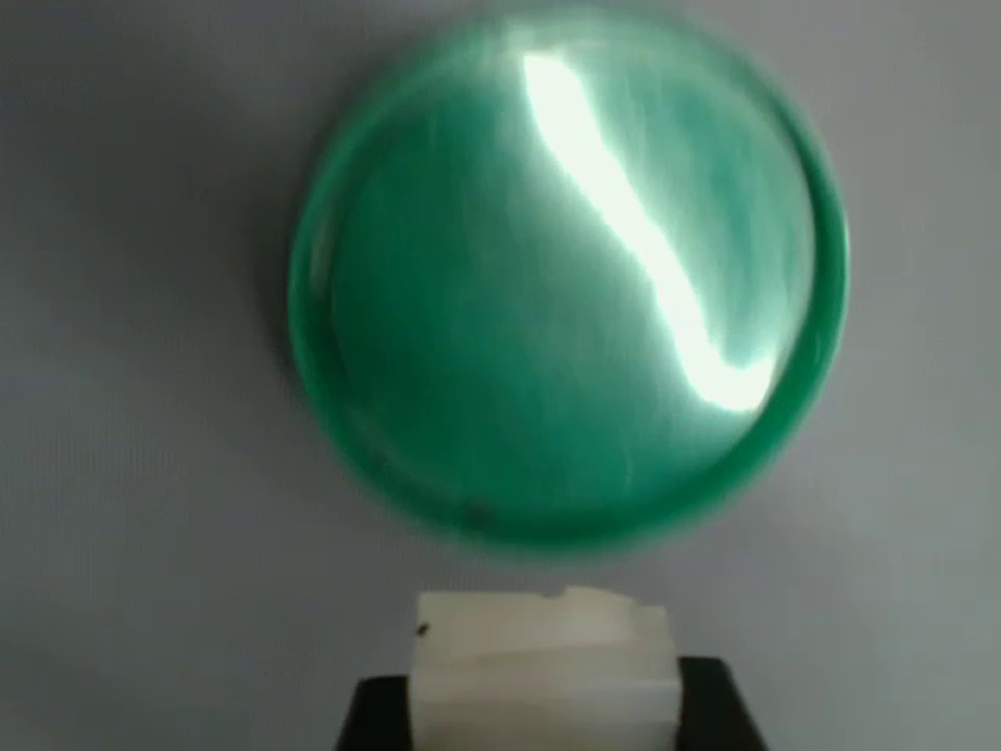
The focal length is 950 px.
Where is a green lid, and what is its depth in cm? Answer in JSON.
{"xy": [565, 282], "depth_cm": 15.5}
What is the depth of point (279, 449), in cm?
16.5
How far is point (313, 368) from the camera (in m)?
0.154
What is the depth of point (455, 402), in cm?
16.1
